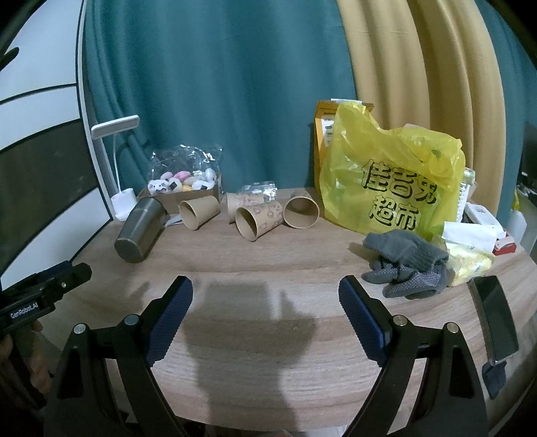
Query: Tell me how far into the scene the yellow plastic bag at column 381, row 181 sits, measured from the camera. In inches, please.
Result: Approx. 14.0 in.
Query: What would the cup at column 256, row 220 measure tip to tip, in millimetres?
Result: Approx. 101 mm.
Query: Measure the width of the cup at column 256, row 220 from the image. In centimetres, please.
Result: Approx. 6.0 cm.
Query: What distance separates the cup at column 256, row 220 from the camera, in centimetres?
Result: Approx. 38.8 cm.
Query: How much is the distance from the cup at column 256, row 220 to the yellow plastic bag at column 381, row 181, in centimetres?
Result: Approx. 25.9 cm.
